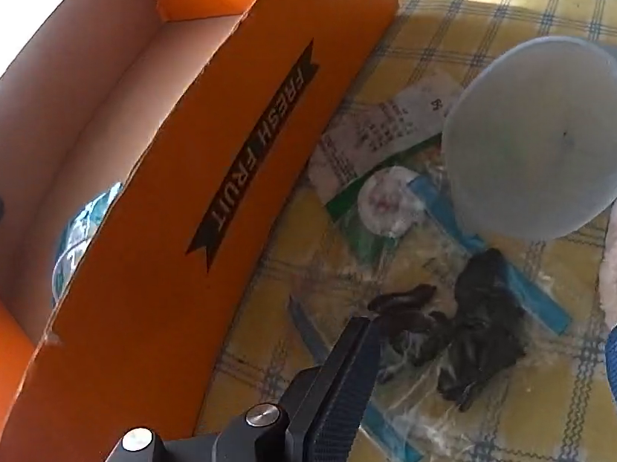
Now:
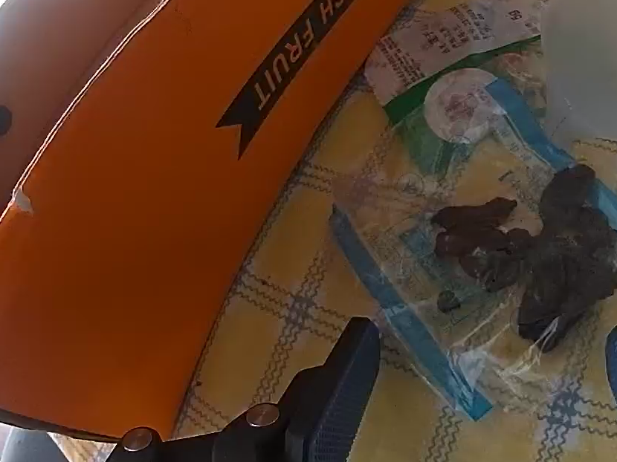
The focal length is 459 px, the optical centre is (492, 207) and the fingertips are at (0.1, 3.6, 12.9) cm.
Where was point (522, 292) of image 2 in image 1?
[441, 364]
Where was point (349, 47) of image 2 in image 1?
[291, 155]
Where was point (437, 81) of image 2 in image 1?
[367, 180]
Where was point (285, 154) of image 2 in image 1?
[244, 260]
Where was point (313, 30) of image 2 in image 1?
[255, 154]
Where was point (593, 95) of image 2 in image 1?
[493, 194]
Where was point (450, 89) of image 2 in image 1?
[378, 187]
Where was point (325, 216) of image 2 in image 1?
[284, 304]
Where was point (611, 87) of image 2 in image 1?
[507, 185]
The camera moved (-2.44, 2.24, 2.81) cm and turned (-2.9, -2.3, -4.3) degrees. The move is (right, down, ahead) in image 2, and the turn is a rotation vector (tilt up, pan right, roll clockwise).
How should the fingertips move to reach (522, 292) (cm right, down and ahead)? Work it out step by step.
Same point in image 1: (441, 364)
Lens distortion: small
Without the rotation = (441, 364) rotated by (2.9, 2.3, 4.3) degrees = (450, 334)
Disparity in x = 450 - 522 = -72 px
Pixels from centre = 450 - 492 = -42 px
Depth = (focal length · move right - pixels from centre · move ahead) / disparity = (459 · (-2.44) - (-42) · 2.81) / (-72) = (-1119.96 - (-118.02)) / (-72) = -1001.94 / (-72) = 13.9 cm
Right of the camera = (x - centre x) · depth / focal length = (522 - 492) · 13.9 / 459 = 0.9 cm
Down from the camera = (y - centre y) · depth / focal length = (292 - 207) · 13.9 / 459 = 2.6 cm
From the fingertips = (right, down, depth) - fingertips = (0.9, 2.6, 13.9) - (0.1, 3.6, 12.9) = (0.8, -1.0, 1.0) cm
Between the fingers? maybe
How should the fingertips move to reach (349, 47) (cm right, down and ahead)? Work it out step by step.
Same point in image 1: (291, 155)
Lens distortion: too large to triangulate
Depth ≈ 16.5 cm
Right of the camera ≈ -5.6 cm
Down from the camera ≈ -6.2 cm
From the fingertips = (right, down, depth) - fingertips = (-5.6, -6.2, 16.5) - (0.1, 3.6, 12.9) = (-5.7, -9.8, 3.6) cm
Between the fingers? no
